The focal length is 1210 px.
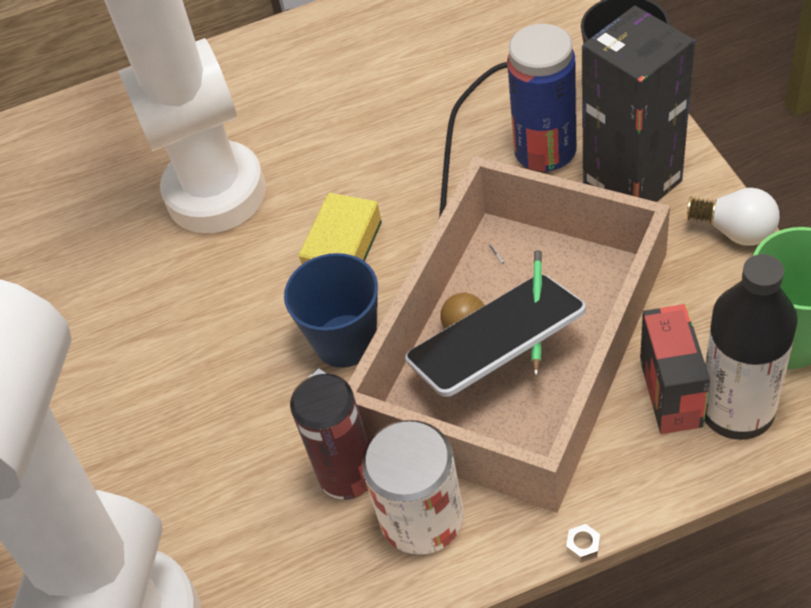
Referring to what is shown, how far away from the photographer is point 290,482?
1094 mm

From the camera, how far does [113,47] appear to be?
2.543m

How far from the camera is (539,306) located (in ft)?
3.609

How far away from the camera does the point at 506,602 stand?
1011mm

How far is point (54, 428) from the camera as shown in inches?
29.83

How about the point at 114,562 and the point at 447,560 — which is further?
the point at 447,560

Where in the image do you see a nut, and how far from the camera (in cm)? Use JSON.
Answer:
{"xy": [581, 533], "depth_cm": 102.1}

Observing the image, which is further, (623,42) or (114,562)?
(623,42)

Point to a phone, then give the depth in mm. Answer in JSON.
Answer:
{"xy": [493, 336], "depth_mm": 1086}

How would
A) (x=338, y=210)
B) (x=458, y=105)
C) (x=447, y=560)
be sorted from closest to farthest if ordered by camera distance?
(x=447, y=560)
(x=338, y=210)
(x=458, y=105)

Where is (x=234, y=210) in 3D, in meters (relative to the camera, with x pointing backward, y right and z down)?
(-1.260, -0.179, -0.097)

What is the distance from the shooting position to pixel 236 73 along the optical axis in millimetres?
1424

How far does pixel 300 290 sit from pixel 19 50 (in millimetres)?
1576

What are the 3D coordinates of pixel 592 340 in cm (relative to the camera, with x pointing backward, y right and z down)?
(-113.9, 17.6, 3.4)

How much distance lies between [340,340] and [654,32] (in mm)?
401

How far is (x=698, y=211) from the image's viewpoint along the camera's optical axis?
1176 millimetres

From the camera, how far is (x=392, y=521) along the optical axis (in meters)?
0.989

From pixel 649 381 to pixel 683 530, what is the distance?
0.136 meters

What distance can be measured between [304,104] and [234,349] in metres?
0.337
